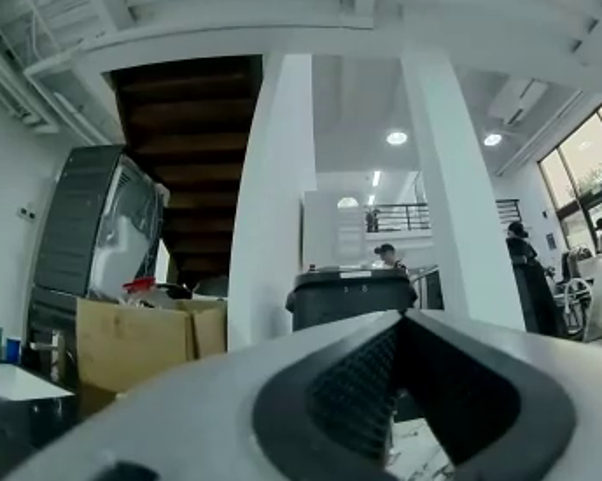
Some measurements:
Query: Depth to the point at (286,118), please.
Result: 165.5 cm.
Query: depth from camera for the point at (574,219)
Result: 405.8 cm.
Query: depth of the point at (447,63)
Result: 103.9 cm.
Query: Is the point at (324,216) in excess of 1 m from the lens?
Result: Yes.
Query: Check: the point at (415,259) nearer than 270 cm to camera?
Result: No.
